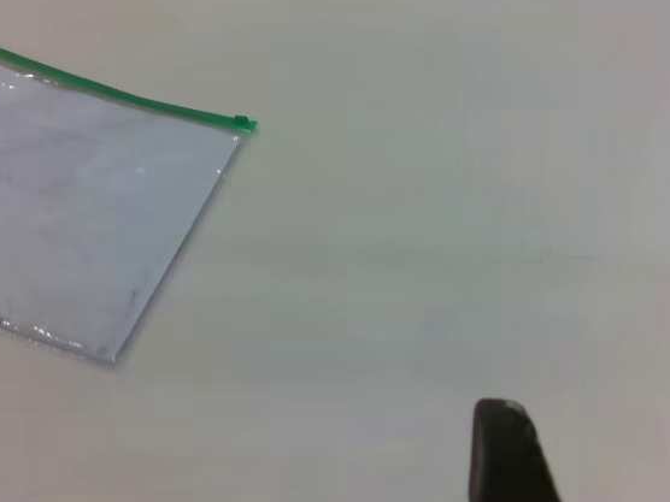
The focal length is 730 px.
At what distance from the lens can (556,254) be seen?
545 mm

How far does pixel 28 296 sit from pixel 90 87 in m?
0.21

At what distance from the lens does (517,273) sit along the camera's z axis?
0.54 metres

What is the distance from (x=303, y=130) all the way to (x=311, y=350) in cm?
20.1

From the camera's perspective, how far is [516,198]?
0.57 m

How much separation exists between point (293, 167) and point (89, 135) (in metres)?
0.17

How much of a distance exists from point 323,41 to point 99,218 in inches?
10.17

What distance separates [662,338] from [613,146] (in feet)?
0.56

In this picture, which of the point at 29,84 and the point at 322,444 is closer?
the point at 322,444

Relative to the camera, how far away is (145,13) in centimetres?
69.6

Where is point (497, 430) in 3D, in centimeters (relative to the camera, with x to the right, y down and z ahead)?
(2.4, 2.7, 11.1)

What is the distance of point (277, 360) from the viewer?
0.51 metres

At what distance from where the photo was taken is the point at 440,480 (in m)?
0.46

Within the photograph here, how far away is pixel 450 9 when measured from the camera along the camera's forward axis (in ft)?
2.26

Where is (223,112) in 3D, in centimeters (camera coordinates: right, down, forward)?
(-9.5, -11.9, 62.8)

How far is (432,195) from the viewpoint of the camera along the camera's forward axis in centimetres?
57.6

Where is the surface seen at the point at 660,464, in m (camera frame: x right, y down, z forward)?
(0.205, 0.134, 0.463)

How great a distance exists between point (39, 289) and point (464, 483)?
0.33 meters

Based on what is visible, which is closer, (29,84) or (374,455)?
(374,455)

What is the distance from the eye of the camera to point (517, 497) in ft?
0.31

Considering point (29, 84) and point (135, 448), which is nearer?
point (135, 448)
